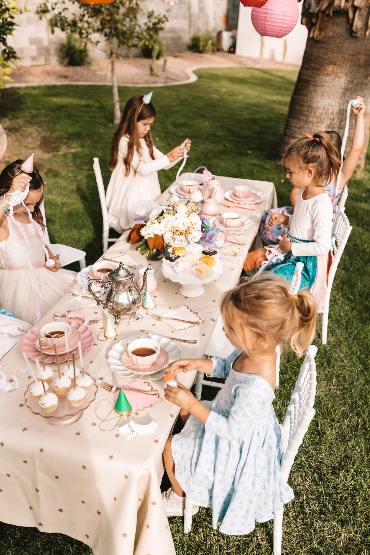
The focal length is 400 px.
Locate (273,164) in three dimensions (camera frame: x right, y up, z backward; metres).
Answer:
(1.86, 2.37, -8.45)

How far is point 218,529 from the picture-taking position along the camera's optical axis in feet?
7.97

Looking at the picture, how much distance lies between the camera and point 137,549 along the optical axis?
68.0 inches

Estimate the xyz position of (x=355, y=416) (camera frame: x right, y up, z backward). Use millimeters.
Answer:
(1336, -1084, -3152)

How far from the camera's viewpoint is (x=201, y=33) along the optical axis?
21422mm

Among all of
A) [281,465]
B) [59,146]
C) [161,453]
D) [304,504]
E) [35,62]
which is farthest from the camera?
[35,62]

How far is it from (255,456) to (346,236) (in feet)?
6.26

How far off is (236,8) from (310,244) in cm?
2432

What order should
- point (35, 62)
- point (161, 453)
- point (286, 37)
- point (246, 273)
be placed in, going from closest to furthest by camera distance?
point (161, 453)
point (246, 273)
point (35, 62)
point (286, 37)

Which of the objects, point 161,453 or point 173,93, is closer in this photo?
point 161,453

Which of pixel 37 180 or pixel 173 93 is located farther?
pixel 173 93

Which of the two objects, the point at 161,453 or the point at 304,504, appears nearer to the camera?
the point at 161,453

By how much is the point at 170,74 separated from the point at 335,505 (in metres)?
17.4

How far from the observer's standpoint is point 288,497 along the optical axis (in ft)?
6.64

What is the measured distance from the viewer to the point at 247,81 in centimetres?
1661

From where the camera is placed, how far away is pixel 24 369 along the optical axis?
199 cm

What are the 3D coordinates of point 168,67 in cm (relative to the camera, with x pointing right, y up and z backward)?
(-72, 934, -1791)

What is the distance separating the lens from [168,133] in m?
9.88

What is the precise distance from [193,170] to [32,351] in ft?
20.0

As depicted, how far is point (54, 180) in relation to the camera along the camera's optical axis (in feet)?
23.9

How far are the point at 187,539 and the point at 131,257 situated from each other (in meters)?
1.85

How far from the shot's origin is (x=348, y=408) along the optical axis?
3.21 metres

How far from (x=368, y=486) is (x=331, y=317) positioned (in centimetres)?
190
